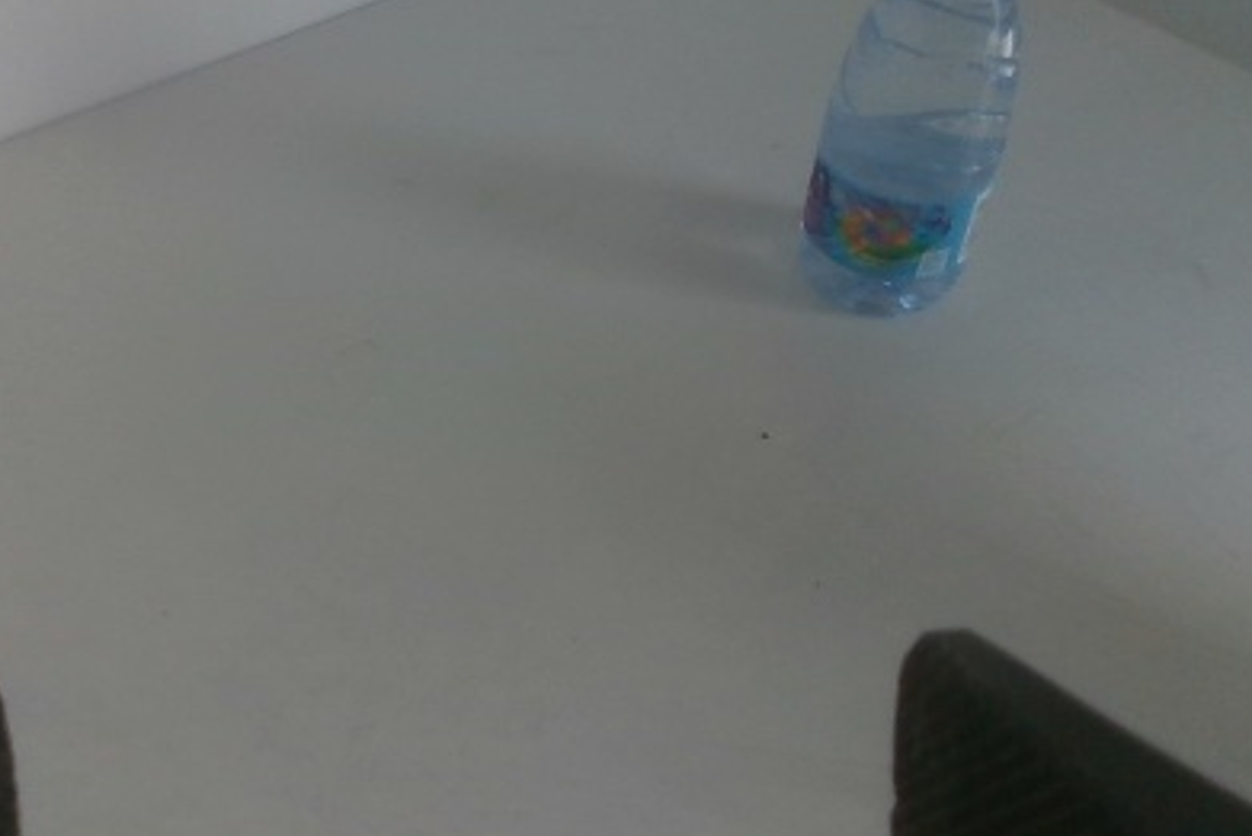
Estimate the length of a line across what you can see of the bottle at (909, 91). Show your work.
Physical span ~ 5.9 cm
Edge pixels: (844, 69), (1005, 123)
Span in the image = sqrt((1005 - 844)**2 + (123 - 69)**2) = 170 px
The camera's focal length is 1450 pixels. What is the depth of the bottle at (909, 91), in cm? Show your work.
Distance from the camera = focal length * physical span / span in the image = 1450 * 5.9 / 170 = 50.3 cm
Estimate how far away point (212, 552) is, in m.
0.495
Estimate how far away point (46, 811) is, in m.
0.426
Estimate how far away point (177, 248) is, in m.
0.612
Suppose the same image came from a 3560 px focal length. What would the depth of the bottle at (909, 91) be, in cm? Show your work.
Distance from the camera = focal length * physical span / span in the image = 3560 * 5.9 / 170 = 123.6 cm
